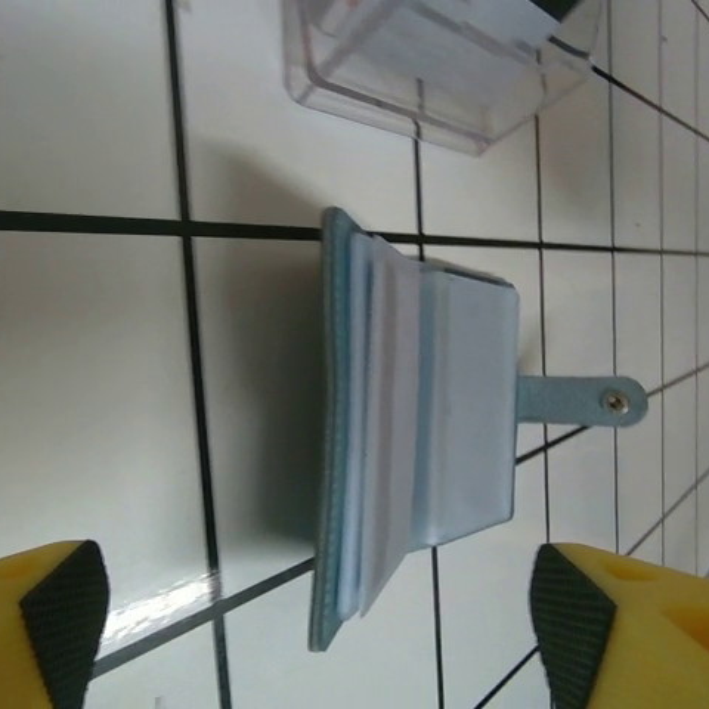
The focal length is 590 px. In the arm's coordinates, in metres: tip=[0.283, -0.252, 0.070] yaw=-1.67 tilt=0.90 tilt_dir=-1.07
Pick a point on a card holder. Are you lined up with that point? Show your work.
Card holder: pixel (429, 398)
Spot straight below the gripper: (131, 504)
Offset right in the image ≈ 0.103 m
Offset up in the image ≈ 0.020 m
Image right, in the arm's axes = (cos(yaw), sin(yaw)) = (cos(-1.67), sin(-1.67)) = (-0.099, -0.995)
Image up, in the arm's axes = (-sin(yaw), cos(yaw)) = (0.995, -0.099)
Move = offset right · image right + offset up · image up = 0.103 · (-0.099, -0.995) + 0.020 · (0.995, -0.099) = (0.010, -0.104) m
New position = tip + move = (0.283, -0.252) + (0.010, -0.104) = (0.293, -0.356) m
Length of the move = √(0.010² + (-0.104)²) = 0.104 m
Lined up (within 0.02 m)? 0.104 ≥ 0.02, so no
